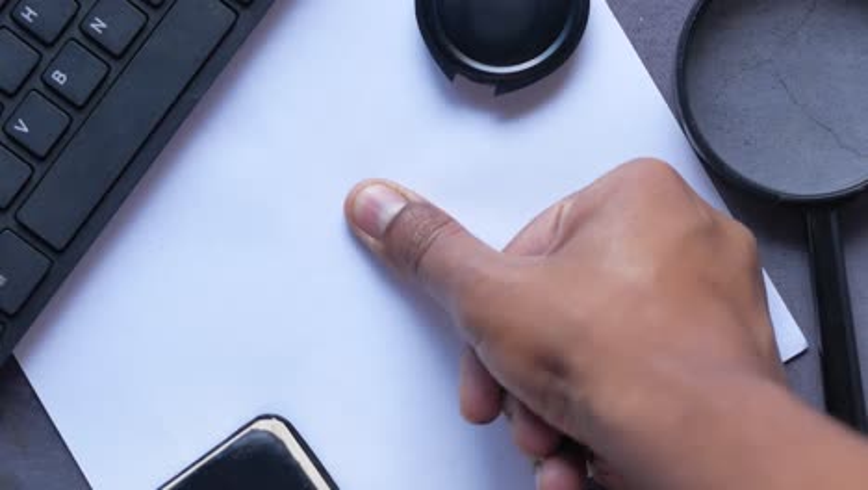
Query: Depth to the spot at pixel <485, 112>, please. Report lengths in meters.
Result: 0.530
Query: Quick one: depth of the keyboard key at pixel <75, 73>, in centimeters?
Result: 49.5
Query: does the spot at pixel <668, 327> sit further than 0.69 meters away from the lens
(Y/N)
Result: N.
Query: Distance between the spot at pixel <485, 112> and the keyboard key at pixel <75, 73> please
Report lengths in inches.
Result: 5.0
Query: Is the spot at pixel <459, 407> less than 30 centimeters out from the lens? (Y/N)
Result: N.
